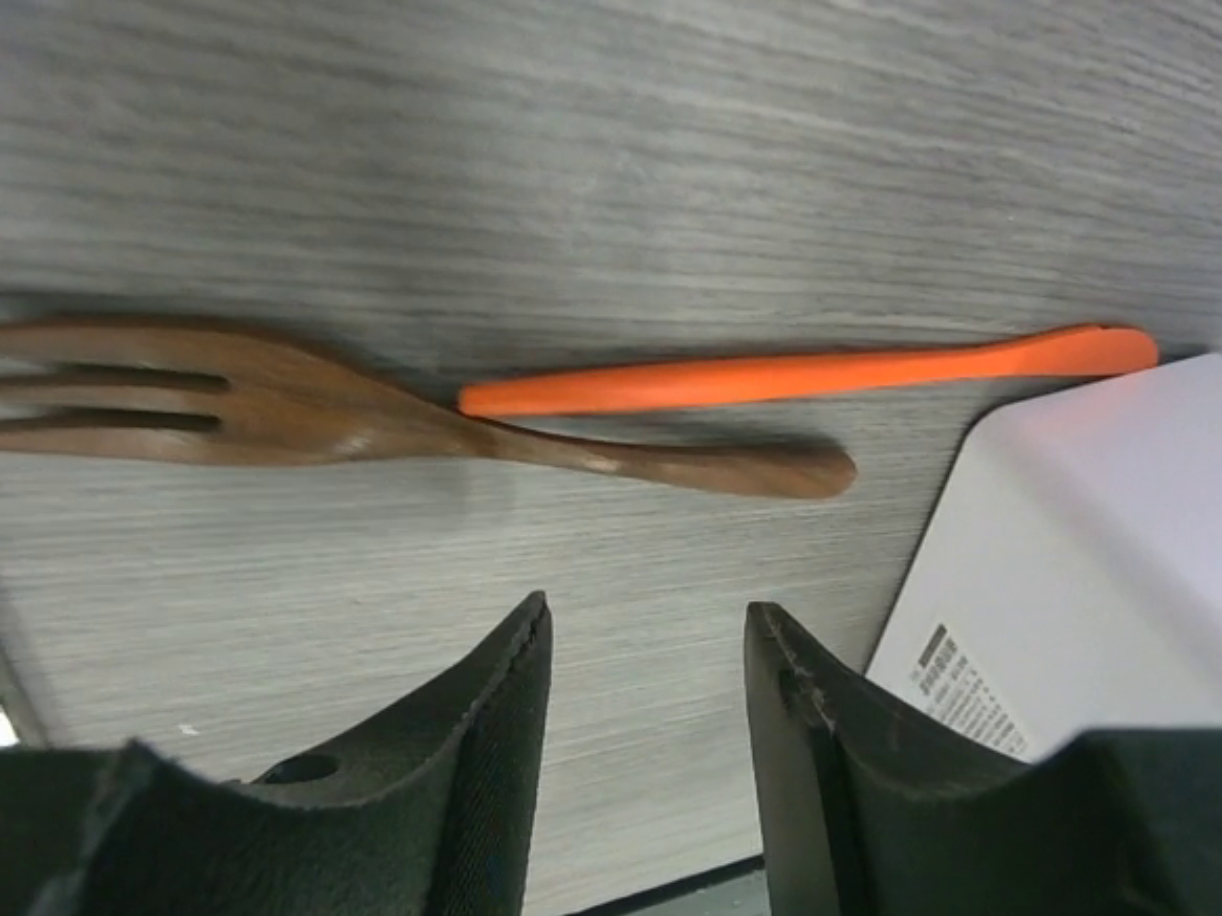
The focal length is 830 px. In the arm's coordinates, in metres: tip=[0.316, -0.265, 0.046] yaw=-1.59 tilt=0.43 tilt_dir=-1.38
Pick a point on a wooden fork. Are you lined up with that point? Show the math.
Wooden fork: pixel (137, 388)
Going straight down, the gripper lands at: (591, 495)
Error right in the image ≈ -0.066 m
Error up in the image ≈ 0.050 m
Image right, in the arm's axes = (cos(yaw), sin(yaw)) = (cos(-1.59), sin(-1.59)) = (-0.019, -1.000)
Image up, in the arm's axes = (-sin(yaw), cos(yaw)) = (1.000, -0.019)
Move = error right × image right + error up × image up = -0.066 × (-0.019, -1.000) + 0.050 × (1.000, -0.019) = (0.051, 0.065) m
Goal = tip + move = (0.316, -0.265) + (0.051, 0.065) = (0.367, -0.200) m
Distance to move = √(0.051² + 0.065²) = 0.083 m
Lined up (within 0.02 m)? 0.083 ≥ 0.02, so no
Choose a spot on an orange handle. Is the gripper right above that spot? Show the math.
Orange handle: pixel (1086, 351)
Going straight down, the gripper lands at: (591, 495)
Error right in the image ≈ 0.128 m
Error up in the image ≈ 0.003 m
Image right, in the arm's axes = (cos(yaw), sin(yaw)) = (cos(-1.59), sin(-1.59)) = (-0.019, -1.000)
Image up, in the arm's axes = (-sin(yaw), cos(yaw)) = (1.000, -0.019)
Move = error right × image right + error up × image up = 0.128 × (-0.019, -1.000) + 0.003 × (1.000, -0.019) = (0.001, -0.128) m
Goal = tip + move = (0.316, -0.265) + (0.001, -0.128) = (0.317, -0.393) m
Distance to move = √(0.001² + (-0.128)²) = 0.128 m
Lined up (within 0.02 m)? 0.128 ≥ 0.02, so no
